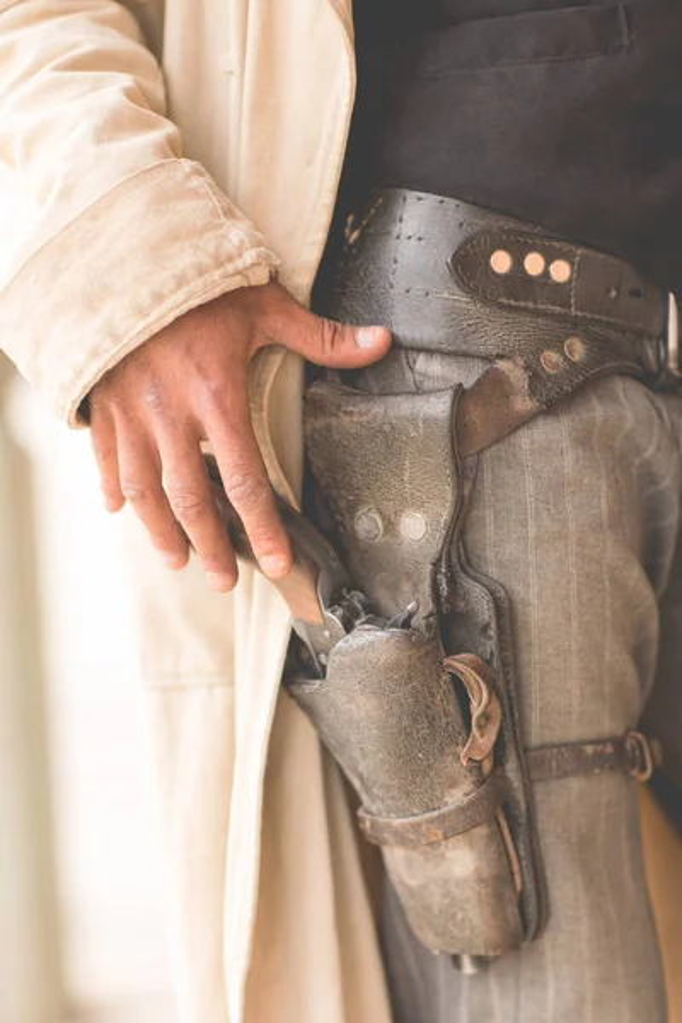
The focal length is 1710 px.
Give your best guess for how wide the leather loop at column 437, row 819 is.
0.02 metres
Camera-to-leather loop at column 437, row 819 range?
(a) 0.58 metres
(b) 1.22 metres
(b) 1.22 metres
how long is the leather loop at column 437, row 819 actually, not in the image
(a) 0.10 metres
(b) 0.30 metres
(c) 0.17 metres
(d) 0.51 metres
(a) 0.10 metres
